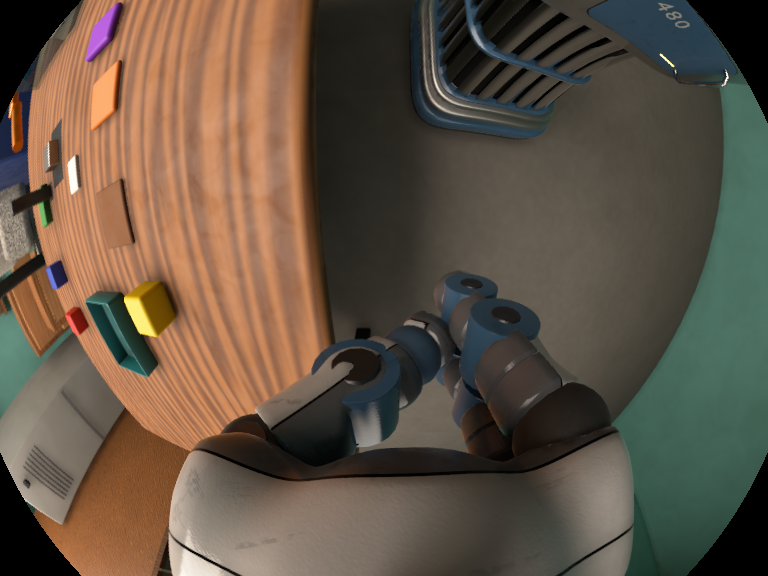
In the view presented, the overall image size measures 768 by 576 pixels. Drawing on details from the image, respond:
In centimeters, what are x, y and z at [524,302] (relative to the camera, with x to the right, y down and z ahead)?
(66.6, 6.9, 106.6)

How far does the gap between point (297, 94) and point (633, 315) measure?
2016 mm

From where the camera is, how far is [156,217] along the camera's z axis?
0.20 m

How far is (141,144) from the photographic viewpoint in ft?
0.51

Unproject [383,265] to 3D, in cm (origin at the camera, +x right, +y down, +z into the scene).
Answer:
(-0.2, -9.0, 100.4)

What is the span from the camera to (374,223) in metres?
0.92

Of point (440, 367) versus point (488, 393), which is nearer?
point (488, 393)

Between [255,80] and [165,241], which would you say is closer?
[255,80]

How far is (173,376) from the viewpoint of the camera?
340 millimetres

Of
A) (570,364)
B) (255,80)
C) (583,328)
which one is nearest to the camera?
(255,80)

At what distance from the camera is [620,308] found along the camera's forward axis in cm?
106.9

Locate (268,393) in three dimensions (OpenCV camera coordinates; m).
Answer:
(-0.172, 0.157, 0.325)

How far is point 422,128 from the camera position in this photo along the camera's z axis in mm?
748

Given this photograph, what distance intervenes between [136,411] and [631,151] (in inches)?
92.68

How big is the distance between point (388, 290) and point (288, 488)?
1029 millimetres

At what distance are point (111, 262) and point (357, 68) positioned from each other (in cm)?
90.3

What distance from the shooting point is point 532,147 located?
0.74 meters

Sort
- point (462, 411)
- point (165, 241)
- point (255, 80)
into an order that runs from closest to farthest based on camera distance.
1. point (462, 411)
2. point (255, 80)
3. point (165, 241)

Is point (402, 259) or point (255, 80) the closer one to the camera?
point (255, 80)

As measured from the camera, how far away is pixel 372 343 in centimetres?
7.9

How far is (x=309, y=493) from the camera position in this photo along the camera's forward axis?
2.7 cm

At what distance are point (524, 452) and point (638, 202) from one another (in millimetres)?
1554

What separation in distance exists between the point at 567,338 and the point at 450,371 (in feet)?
4.98
